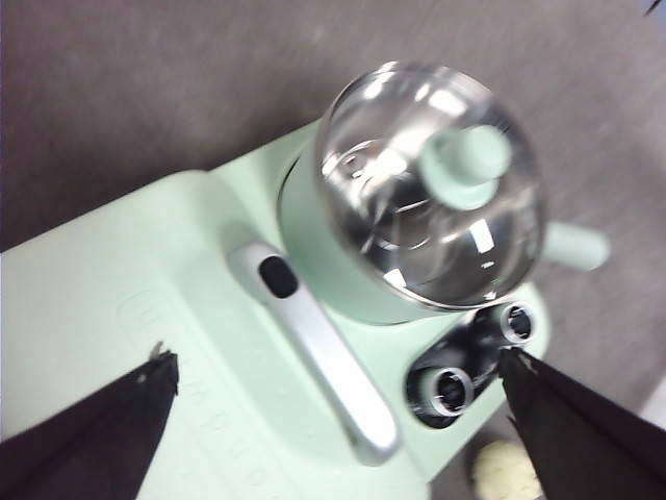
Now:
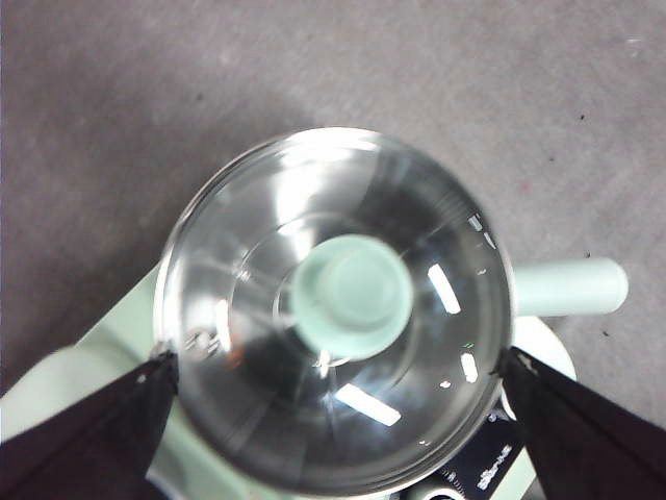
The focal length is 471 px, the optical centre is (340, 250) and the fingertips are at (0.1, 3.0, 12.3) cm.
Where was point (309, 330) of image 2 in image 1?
[432, 176]
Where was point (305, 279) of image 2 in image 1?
[434, 146]
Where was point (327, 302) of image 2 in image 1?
[454, 158]
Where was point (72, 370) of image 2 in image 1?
[203, 187]
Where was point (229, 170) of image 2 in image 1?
[382, 70]
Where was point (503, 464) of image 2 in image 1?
[482, 384]
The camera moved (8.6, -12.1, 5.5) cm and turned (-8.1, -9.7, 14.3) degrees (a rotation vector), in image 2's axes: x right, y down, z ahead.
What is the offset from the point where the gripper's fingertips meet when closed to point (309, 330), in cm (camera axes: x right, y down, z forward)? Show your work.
Match in image 1: (432, 176)
Lens distortion: small
Without the rotation = (432, 176) rotated by (8.1, 9.7, -14.3) degrees = (491, 68)
Parallax in y = 68 − 330 = -262 px
Pixels from centre = 68 − 250 = -182 px
Depth = (focal length × move down − pixels from centre × move ahead) / parallax = (471 × (-12.1) − (-182) × 5.5) / (-262) = (-5699.1 − (-1001)) / (-262) = -4698.1 / (-262) = 17.9 cm
Right of the camera = (x − centre x) × depth / focal length = (309 − 340) × 17.9 / 471 = -1.2 cm
Down from the camera = (y − centre y) × depth / focal length = (330 − 250) × 17.9 / 471 = 3.0 cm
From the fingertips = (right, down, depth) − fingertips = (-1.2, 3.0, 17.9) − (0.1, 3.0, 12.3) = (-1.3, 0.0, 5.6) cm
Between the fingers? no
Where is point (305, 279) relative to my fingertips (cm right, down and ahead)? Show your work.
Match in image 1: (434, 146)
Lens distortion: small
Without the rotation = (434, 146) rotated by (8.1, 9.7, -14.3) degrees = (486, 34)
Parallax in y = 34 − 279 = -245 px
Pixels from centre = 34 − 250 = -216 px
Depth = (focal length × move down − pixels from centre × move ahead) / parallax = (471 × (-12.1) − (-216) × 5.5) / (-245) = (-5699.1 − (-1188)) / (-245) = -4511.1 / (-245) = 18.4 cm
Right of the camera = (x − centre x) × depth / focal length = (305 − 340) × 18.4 / 471 = -1.4 cm
Down from the camera = (y − centre y) × depth / focal length = (279 − 250) × 18.4 / 471 = 1.1 cm
From the fingertips = (right, down, depth) − fingertips = (-1.4, 1.1, 18.4) − (0.1, 3.0, 12.3) = (-1.5, -1.9, 6.1) cm
Between the fingers? no
